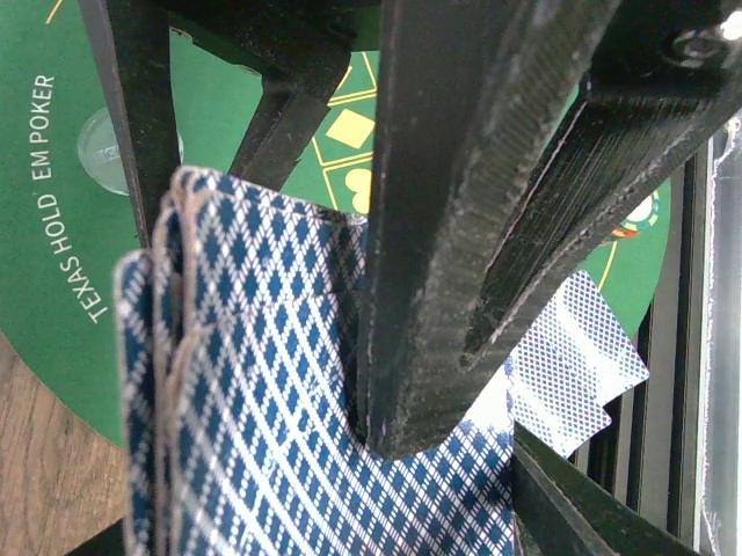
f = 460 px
How does the arm need to move the fingertips, in the gripper frame, to reach the cards at (266, 405)? Answer in cm.
Answer:
1.4 cm to the left, 3.5 cm up, 2.8 cm back
